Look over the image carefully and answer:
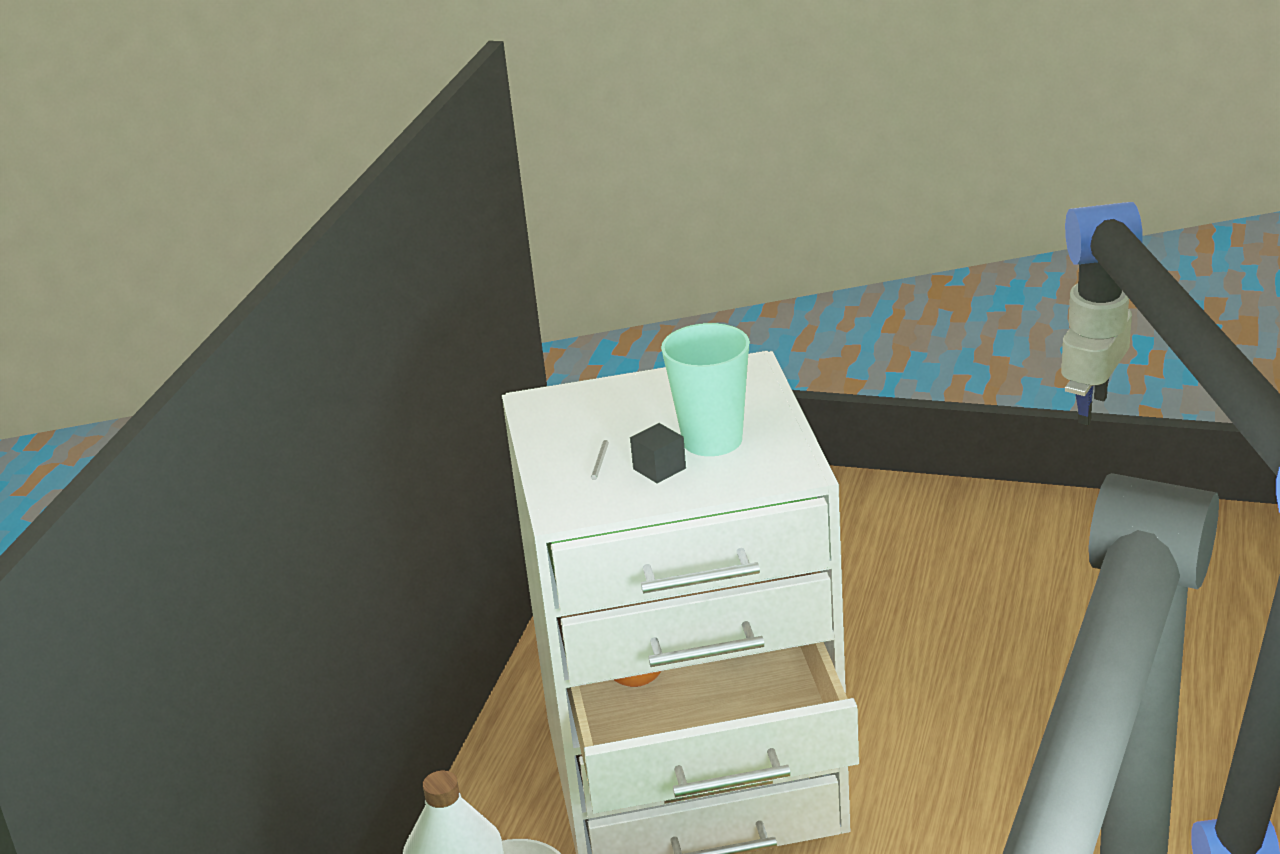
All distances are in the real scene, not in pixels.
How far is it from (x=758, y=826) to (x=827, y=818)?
76 mm

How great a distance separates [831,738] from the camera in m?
1.793

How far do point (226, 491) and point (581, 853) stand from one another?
516mm

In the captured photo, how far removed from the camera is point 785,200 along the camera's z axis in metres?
4.766

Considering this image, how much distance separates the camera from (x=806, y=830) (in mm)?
1967

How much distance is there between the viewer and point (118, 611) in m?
1.648

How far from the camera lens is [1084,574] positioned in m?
2.335

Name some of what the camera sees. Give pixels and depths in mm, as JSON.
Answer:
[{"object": "block", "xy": [658, 453], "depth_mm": 1778}]

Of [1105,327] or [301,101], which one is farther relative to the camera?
[301,101]

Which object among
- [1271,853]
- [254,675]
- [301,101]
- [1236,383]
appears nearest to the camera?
[1236,383]

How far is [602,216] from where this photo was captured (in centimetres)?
468.0

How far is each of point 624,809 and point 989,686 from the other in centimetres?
49.9

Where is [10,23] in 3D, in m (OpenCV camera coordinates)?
(-1.366, -0.876, 4.145)

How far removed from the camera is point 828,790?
194.4cm

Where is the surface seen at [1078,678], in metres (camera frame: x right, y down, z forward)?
(0.288, 0.165, 1.253)

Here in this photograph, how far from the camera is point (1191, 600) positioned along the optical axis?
2.275 metres

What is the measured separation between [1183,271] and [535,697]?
3116 mm

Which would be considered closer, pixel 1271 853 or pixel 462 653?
pixel 1271 853
